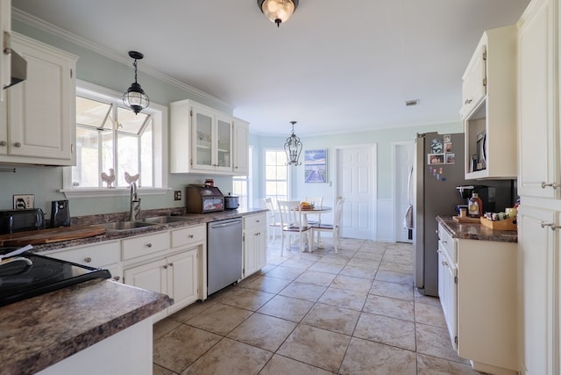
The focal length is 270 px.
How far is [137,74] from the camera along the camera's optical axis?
2650 mm

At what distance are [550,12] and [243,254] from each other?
3043 millimetres

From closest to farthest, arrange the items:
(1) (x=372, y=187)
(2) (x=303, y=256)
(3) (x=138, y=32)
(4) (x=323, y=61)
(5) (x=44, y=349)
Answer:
(5) (x=44, y=349), (3) (x=138, y=32), (4) (x=323, y=61), (2) (x=303, y=256), (1) (x=372, y=187)

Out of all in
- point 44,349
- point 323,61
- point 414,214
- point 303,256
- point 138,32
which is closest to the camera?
point 44,349

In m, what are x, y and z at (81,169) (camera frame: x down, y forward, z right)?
(-0.16, 2.31, -1.71)

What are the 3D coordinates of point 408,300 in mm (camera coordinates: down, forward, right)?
(1151, 2730, 1298)

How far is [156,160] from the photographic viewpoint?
293cm

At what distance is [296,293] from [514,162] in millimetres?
2214

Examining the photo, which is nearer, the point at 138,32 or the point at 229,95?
the point at 138,32

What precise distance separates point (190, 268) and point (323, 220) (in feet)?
13.2

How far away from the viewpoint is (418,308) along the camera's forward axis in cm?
257

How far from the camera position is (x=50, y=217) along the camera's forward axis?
199 centimetres

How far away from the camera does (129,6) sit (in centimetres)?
180

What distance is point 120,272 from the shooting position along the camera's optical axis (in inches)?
75.7

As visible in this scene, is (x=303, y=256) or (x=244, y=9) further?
(x=303, y=256)

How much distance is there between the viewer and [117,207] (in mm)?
2479

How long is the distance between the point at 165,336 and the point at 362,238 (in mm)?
4468

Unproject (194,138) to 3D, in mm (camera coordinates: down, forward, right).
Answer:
(-539, 2945, -948)

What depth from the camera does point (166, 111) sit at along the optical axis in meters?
2.96

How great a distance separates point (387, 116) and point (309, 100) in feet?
5.48

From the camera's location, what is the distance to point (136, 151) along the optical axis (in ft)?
9.16

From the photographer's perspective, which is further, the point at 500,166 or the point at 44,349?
the point at 500,166

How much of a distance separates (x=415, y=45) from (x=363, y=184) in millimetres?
3642
